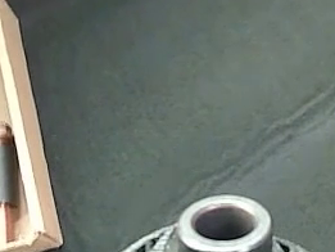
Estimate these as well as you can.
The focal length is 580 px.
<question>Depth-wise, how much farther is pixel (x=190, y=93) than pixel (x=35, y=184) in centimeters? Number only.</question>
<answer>5.0</answer>
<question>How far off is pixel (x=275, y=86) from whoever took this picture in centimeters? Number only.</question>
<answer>36.2</answer>
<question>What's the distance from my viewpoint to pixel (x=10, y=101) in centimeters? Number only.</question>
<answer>33.3</answer>
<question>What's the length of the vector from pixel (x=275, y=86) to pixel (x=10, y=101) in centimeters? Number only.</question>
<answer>15.5</answer>
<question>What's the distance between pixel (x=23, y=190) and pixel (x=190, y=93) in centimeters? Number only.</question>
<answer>11.5</answer>
